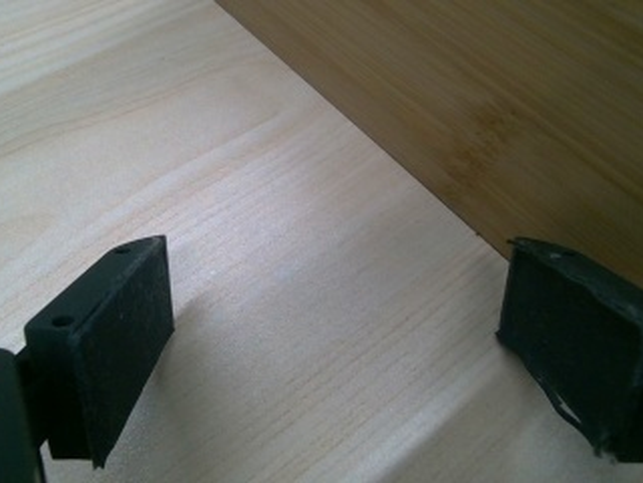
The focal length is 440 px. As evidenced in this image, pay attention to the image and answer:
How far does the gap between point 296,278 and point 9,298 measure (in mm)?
94

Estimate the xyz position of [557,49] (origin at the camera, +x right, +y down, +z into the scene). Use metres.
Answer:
(0.057, -0.046, 0.107)

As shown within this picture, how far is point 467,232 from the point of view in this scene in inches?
6.30

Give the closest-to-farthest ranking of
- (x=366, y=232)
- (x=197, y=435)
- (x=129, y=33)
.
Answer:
(x=197, y=435) < (x=366, y=232) < (x=129, y=33)

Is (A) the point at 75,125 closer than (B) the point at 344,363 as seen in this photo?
No

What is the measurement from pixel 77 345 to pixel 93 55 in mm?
178

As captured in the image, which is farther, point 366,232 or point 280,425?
point 366,232

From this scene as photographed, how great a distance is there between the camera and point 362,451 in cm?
12.4

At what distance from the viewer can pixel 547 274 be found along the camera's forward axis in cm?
9.1

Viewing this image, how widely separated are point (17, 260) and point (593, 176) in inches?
7.02

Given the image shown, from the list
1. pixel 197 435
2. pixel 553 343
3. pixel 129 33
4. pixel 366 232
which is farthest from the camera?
pixel 129 33

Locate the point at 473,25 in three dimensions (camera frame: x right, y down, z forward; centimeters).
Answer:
(4.1, -5.9, 12.0)

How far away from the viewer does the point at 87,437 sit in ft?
0.216

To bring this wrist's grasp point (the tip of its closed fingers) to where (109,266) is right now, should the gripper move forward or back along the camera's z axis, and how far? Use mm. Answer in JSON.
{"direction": "back", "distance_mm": 32}

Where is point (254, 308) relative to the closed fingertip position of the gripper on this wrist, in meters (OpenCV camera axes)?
(-0.026, 0.014, 0.028)

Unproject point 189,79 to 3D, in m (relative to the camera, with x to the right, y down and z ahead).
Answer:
(-0.058, -0.071, 0.189)

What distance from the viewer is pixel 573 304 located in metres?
0.084

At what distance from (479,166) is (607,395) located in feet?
0.275

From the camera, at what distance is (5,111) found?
0.175 metres

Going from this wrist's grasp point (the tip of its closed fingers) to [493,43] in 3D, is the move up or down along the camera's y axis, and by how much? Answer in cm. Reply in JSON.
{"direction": "up", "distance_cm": 6.1}

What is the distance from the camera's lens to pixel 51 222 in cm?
15.1

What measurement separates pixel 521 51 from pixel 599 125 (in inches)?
1.06

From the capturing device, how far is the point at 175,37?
0.201 metres

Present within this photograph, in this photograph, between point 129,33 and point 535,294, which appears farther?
point 129,33

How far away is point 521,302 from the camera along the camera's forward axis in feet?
0.329

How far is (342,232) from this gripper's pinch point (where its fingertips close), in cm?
4.5
